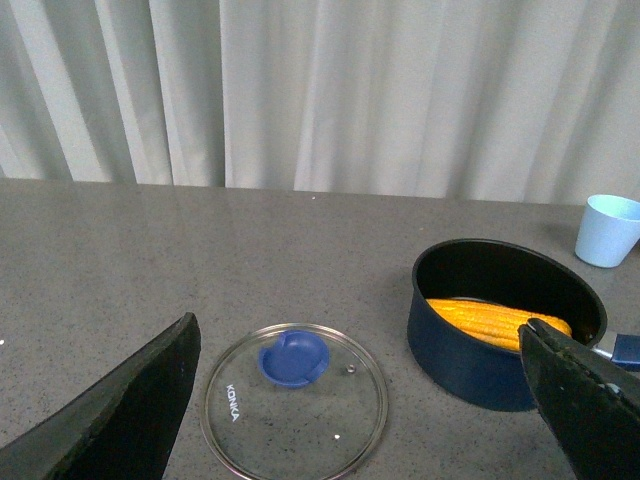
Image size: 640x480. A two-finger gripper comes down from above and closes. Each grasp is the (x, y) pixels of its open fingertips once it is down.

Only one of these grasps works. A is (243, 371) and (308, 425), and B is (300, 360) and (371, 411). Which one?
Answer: A

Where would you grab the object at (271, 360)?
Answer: [[248, 382], [340, 377]]

